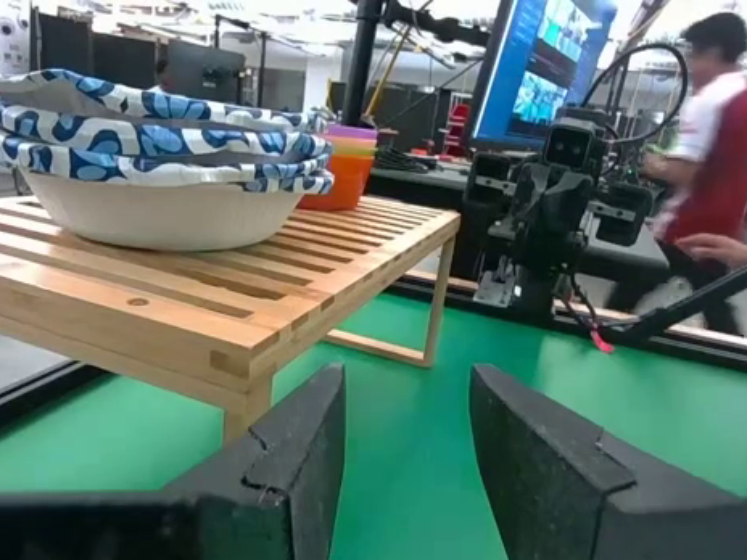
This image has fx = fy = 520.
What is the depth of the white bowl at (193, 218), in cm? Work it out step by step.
True span ≈ 11.2 cm
Edge pixels: (43, 206), (284, 222)
Apparent span = √((284 - 43)² + (222 - 206)²) = 242 px
Depth = focal length · true span / apparent span = 520 · 11.2 / 242 = 24.1 cm
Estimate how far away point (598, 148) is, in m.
0.544
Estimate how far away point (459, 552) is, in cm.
32.2
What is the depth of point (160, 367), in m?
0.187
